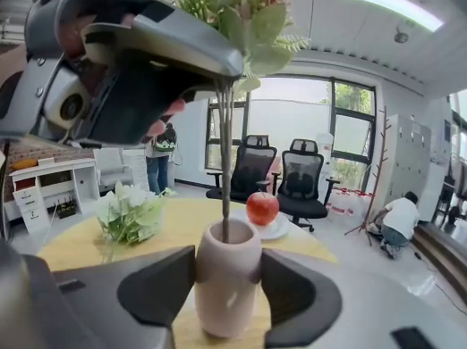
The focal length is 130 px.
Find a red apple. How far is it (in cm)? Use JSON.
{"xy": [261, 206], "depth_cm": 28.8}
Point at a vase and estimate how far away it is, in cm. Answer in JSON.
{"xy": [228, 270], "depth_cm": 7.3}
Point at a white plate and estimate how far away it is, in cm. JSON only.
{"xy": [279, 227], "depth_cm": 30.5}
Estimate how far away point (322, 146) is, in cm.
174.7
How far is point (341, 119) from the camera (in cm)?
197.3
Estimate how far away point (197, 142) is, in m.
2.868
